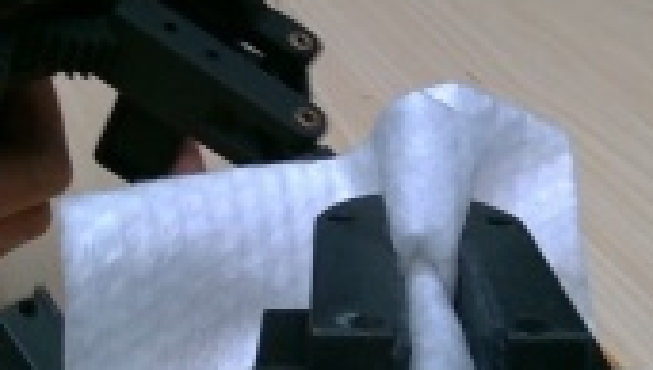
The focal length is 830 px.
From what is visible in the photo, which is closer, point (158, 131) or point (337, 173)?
point (337, 173)

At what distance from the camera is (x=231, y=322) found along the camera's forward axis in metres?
0.113

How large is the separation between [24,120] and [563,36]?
13.34 inches

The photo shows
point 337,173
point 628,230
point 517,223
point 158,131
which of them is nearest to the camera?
point 517,223

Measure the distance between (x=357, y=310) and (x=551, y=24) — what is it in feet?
1.388

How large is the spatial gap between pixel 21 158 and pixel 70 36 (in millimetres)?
39

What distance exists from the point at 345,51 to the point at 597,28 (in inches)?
5.85

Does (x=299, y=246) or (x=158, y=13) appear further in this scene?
(x=158, y=13)

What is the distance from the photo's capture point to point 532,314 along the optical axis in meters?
0.078

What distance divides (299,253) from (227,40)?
8.1cm

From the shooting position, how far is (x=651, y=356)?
0.282 m

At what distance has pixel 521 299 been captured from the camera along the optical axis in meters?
0.081

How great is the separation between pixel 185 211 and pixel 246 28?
0.082 meters

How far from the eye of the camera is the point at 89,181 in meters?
0.335

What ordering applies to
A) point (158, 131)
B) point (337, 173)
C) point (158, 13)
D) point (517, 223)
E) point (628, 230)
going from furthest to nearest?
point (628, 230) > point (158, 131) > point (158, 13) > point (337, 173) > point (517, 223)

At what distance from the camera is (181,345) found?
10.9 cm

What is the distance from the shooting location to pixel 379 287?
8.2 centimetres

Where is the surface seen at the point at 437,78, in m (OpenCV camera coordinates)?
(0.055, -0.053, 0.415)

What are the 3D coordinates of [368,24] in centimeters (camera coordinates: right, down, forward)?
(2.3, -8.7, 45.2)

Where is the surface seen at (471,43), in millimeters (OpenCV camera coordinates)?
(78, -75, 445)

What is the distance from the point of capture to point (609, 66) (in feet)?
1.427

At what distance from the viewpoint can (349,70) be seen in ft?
1.364
